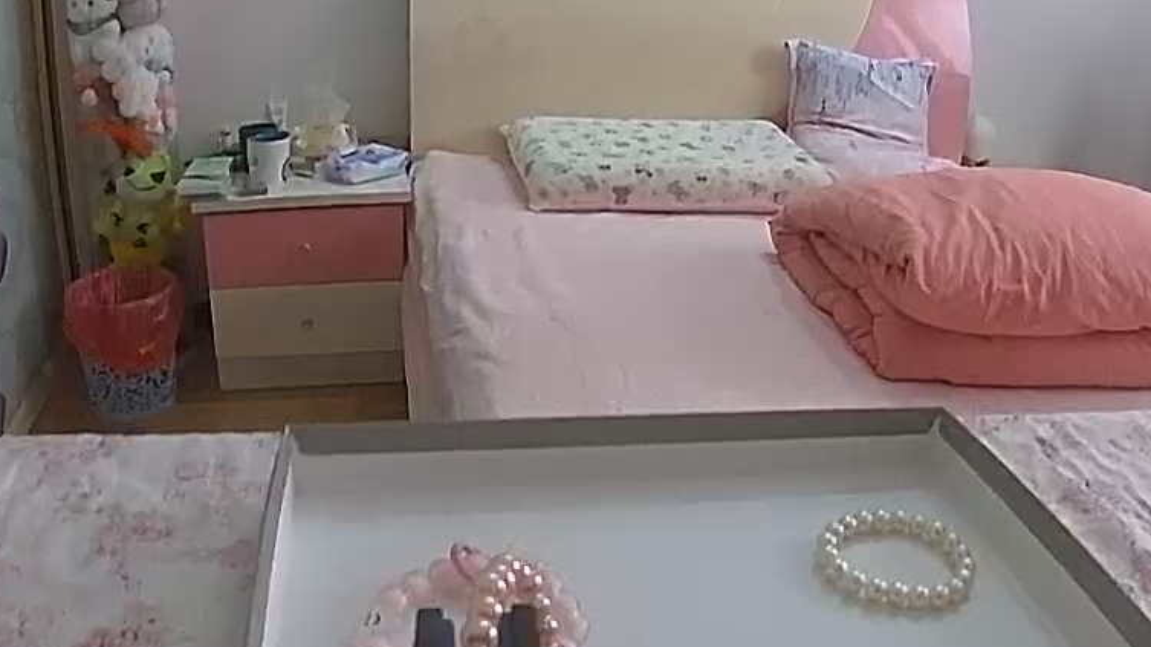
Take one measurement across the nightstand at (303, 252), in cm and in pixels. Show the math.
Actual size ≈ 45.2 cm
Endpoints: (300, 181), (310, 384)
Apparent size = √((310 − 300)² + (384 − 181)²) = 203 px
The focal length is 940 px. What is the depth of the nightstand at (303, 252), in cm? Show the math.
Distance from the camera = focal length × actual size ÷ apparent size = 940 × 45.2 ÷ 203 = 209.3 cm
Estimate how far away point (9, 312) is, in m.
1.840
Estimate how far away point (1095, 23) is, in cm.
220.0
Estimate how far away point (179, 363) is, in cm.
212.6
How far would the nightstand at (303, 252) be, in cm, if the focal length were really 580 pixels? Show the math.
Distance from the camera = focal length × actual size ÷ apparent size = 580 × 45.2 ÷ 203 = 129.1 cm
